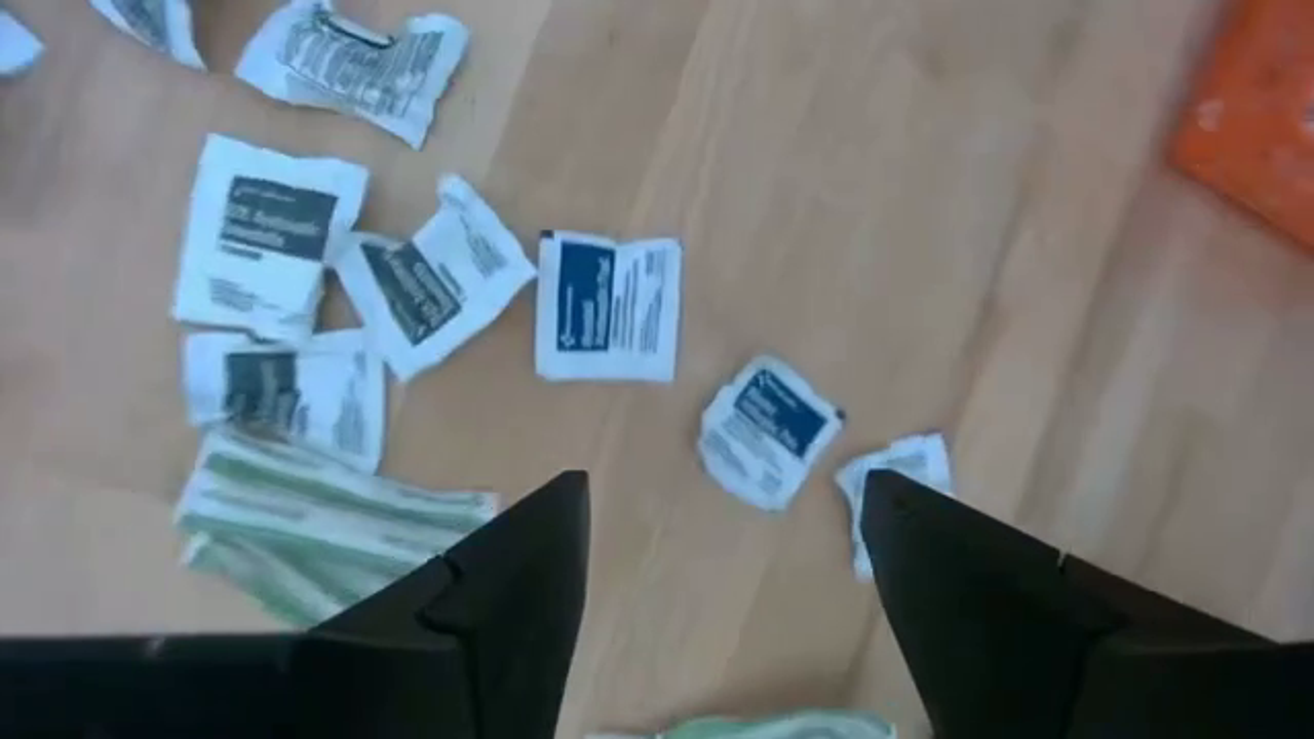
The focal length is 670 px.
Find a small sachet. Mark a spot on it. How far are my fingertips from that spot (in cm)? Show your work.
Where the fingertips would meet: pixel (723, 492), depth ≈ 11.0 cm
Small sachet: pixel (766, 430), depth ≈ 23.8 cm
Ahead = object depth − fingertip depth = 23.8 − 11.0 = 12.8 cm
Right of the fingertips ≈ 2.7 cm
Down from the fingertips ≈ 0.0 cm
Distance = √(ahead² + right² + down²) = √(12.8² + 2.7² + 0.0²) = 13.1 cm
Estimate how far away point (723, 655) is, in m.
0.24
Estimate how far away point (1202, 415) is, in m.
0.28
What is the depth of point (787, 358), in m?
0.24
